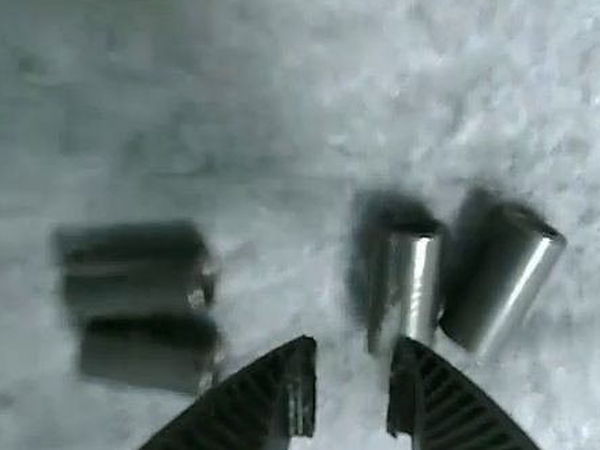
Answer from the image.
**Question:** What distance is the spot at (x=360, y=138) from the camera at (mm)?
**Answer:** In this image, the depth of the spot at (x=360, y=138) is roughly 143 mm.

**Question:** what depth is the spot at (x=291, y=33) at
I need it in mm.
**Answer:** The distance between the lens and the spot at (x=291, y=33) is 139 mm.

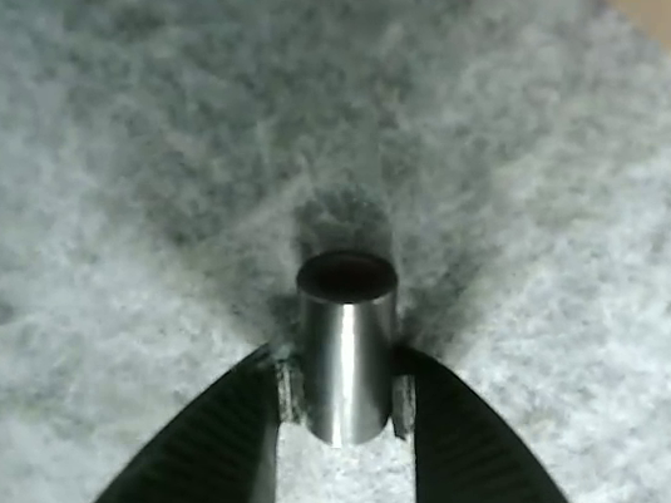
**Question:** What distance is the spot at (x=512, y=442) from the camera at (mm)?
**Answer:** In this image, the depth of the spot at (x=512, y=442) is roughly 88 mm.

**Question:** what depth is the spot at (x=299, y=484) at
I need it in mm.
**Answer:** The distance between the lens and the spot at (x=299, y=484) is 139 mm.

